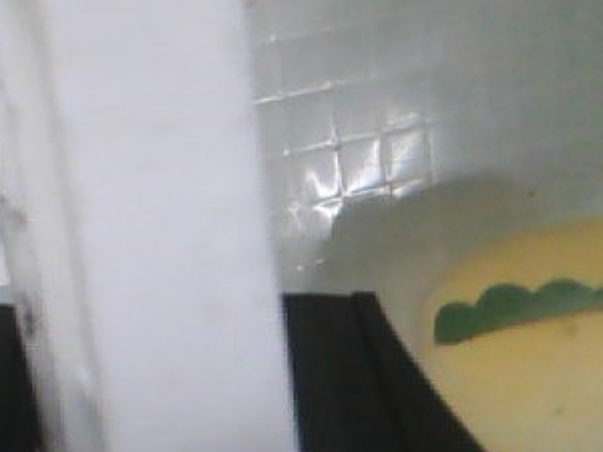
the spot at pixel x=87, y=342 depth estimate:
7.0 centimeters
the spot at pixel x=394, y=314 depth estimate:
33.8 centimeters
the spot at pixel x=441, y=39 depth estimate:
33.7 centimeters
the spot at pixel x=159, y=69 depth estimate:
6.8 centimeters
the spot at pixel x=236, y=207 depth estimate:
7.1 centimeters
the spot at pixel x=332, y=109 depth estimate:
32.8 centimeters
